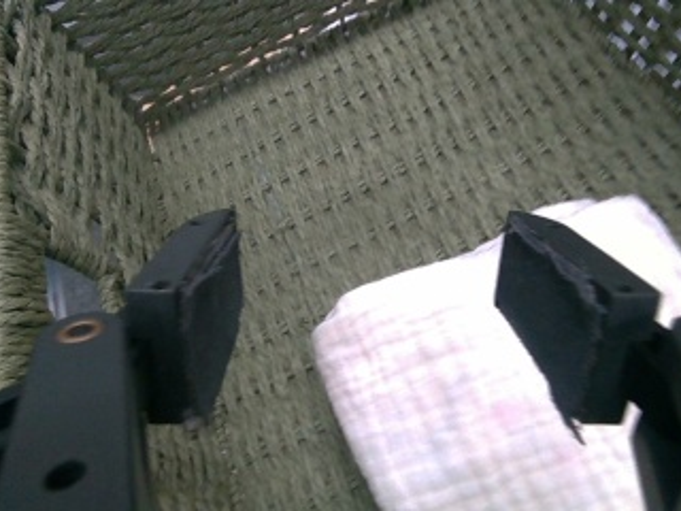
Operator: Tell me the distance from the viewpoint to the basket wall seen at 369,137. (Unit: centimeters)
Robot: 24.4 centimeters, roughly.
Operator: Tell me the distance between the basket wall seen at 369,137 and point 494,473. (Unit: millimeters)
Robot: I get 167 millimeters.
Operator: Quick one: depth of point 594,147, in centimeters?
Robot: Approximately 21.3 centimeters.
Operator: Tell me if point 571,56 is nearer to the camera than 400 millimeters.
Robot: yes
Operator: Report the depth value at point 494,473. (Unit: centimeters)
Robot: 15.1 centimeters.
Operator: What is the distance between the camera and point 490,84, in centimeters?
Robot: It's about 24.0 centimeters away.
